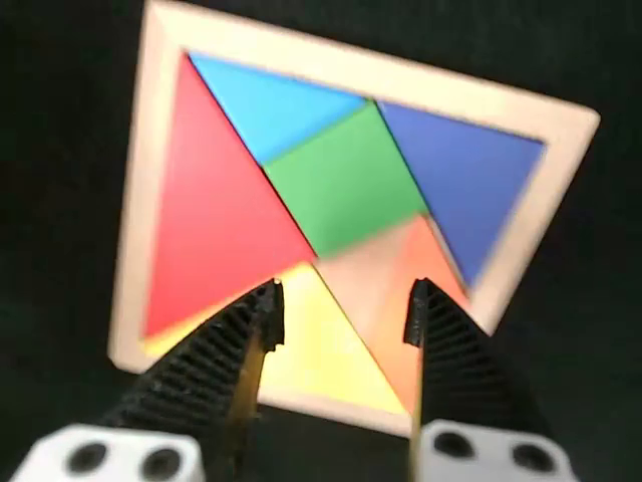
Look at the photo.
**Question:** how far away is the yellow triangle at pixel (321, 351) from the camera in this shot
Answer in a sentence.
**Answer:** The distance from the camera to the yellow triangle at pixel (321, 351) is 16.2 cm.

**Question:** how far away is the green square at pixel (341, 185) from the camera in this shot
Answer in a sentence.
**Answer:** The distance from the camera to the green square at pixel (341, 185) is 14.0 cm.

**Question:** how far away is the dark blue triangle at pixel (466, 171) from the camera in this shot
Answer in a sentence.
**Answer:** The distance from the camera to the dark blue triangle at pixel (466, 171) is 13.6 cm.

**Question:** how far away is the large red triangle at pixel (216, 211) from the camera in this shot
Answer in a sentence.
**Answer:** The distance from the camera to the large red triangle at pixel (216, 211) is 14.5 cm.

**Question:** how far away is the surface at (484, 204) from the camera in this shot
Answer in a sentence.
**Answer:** The distance from the camera to the surface at (484, 204) is 14.0 cm.

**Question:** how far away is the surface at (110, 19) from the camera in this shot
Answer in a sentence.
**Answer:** The distance from the camera to the surface at (110, 19) is 12.9 cm.

